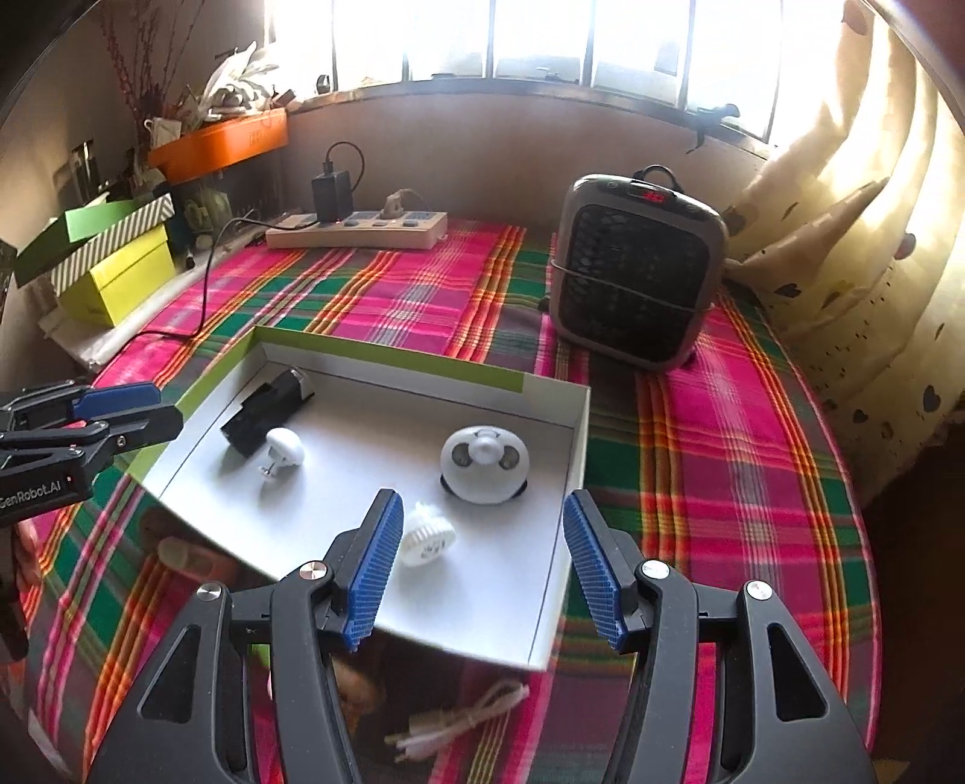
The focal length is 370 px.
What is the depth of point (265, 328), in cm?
23.7
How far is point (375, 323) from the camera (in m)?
0.30
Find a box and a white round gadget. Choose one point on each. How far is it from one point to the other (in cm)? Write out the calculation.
Box: at (380, 417), depth ≈ 22.4 cm
White round gadget: at (484, 461), depth ≈ 18.2 cm
Offset in the image plane ≈ 6.7 cm
Depth offset = 22.4 - 18.2 = 4.2 cm
Total distance = √(offset in the image plane² + depth offset²) = √(6.7² + 4.2²) = 7.9 cm
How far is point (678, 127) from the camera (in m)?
0.34
